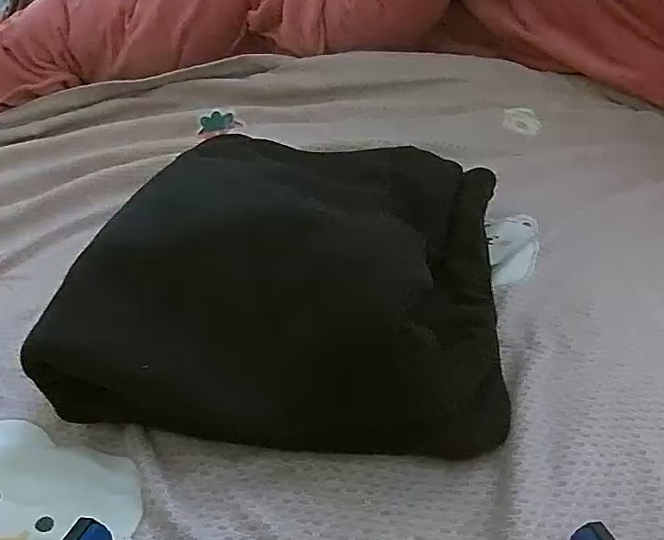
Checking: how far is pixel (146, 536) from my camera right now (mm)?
175 mm
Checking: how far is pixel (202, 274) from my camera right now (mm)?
224 mm
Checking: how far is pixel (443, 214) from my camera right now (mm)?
282 mm
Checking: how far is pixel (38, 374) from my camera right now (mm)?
212 mm
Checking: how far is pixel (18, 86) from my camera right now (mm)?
602 mm
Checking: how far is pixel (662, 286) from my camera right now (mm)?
282 mm
